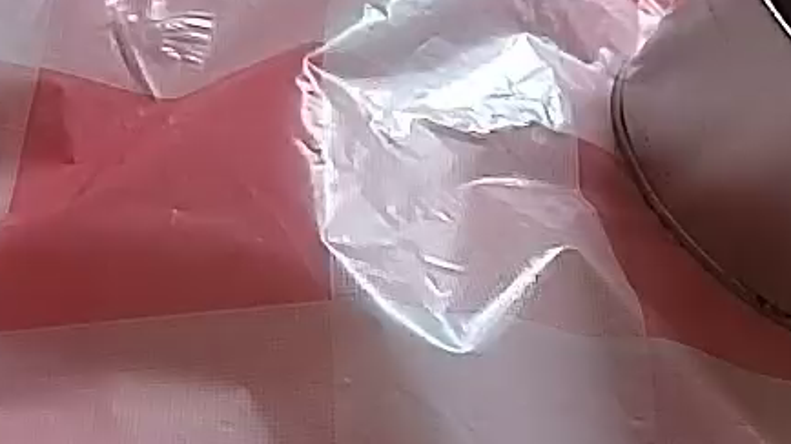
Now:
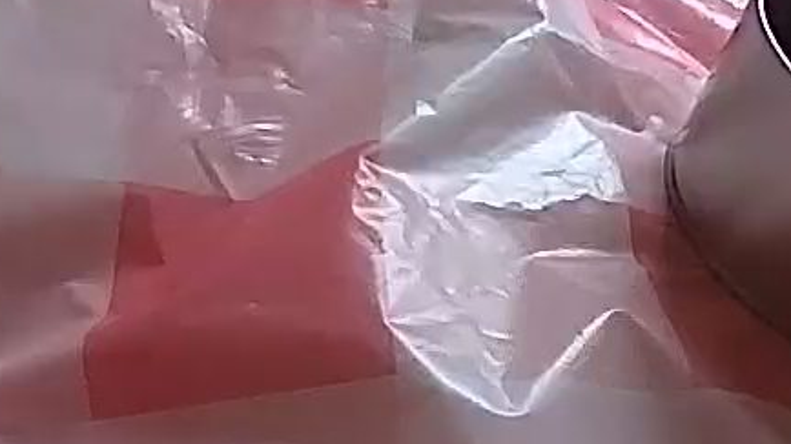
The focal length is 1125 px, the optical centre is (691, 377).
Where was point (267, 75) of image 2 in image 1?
out of view
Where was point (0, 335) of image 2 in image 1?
out of view
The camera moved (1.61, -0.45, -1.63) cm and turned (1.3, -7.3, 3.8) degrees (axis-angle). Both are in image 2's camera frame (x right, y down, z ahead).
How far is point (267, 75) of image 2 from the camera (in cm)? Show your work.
Same point in image 1: out of view, so can't triangulate
Estimated depth: about 21.8 cm
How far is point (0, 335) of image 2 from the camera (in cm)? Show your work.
Same point in image 1: out of view, so can't triangulate
Estimated depth: about 17.5 cm
